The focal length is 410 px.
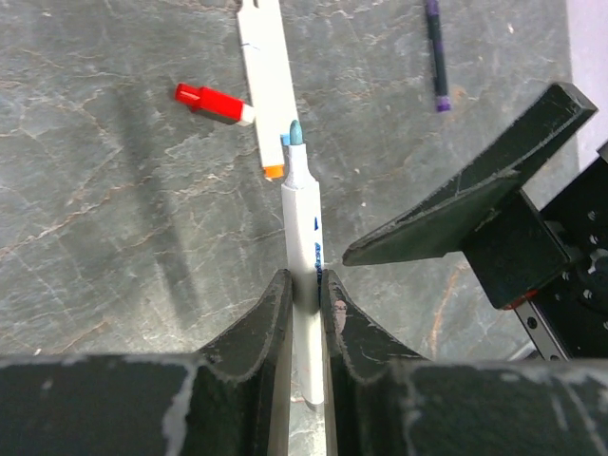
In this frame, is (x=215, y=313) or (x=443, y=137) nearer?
(x=215, y=313)

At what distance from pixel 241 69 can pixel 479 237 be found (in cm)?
16.0

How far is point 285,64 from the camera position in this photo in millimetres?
236

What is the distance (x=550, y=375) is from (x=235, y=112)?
0.20 metres

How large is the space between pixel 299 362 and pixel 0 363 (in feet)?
0.42

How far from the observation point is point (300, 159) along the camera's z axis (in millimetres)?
130

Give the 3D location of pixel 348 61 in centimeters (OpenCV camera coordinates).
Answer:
(3.0, -11.4, 27.8)

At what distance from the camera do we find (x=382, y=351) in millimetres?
77

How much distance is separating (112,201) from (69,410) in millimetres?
178

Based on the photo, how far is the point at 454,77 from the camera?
13.86 inches

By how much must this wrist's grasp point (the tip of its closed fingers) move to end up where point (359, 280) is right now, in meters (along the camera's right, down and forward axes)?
(0.038, 0.018, 0.138)

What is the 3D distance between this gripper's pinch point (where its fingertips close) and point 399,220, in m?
0.06

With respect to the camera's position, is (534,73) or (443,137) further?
(534,73)

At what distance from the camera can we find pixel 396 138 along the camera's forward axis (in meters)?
0.31

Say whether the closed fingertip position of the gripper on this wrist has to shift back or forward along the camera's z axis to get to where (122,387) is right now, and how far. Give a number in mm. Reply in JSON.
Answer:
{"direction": "back", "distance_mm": 116}

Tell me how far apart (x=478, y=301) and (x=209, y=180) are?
0.28 m

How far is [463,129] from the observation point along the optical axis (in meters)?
0.36

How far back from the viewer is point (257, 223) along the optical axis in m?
0.24

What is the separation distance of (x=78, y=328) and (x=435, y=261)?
0.26 metres

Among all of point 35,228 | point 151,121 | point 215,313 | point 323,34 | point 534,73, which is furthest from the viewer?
point 534,73

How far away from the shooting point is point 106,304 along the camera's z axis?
19.2 cm

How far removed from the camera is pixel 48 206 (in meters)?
0.18

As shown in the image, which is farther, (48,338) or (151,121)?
(151,121)

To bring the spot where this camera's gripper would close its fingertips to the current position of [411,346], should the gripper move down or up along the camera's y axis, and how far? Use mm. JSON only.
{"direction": "down", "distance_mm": 75}

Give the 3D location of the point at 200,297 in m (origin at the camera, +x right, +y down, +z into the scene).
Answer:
(-0.055, 0.037, 0.220)

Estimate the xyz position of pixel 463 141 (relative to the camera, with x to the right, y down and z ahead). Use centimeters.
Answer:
(14.1, -7.7, 36.0)

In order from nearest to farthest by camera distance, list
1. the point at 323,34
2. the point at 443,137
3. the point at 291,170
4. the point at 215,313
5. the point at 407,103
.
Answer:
the point at 291,170
the point at 215,313
the point at 323,34
the point at 407,103
the point at 443,137
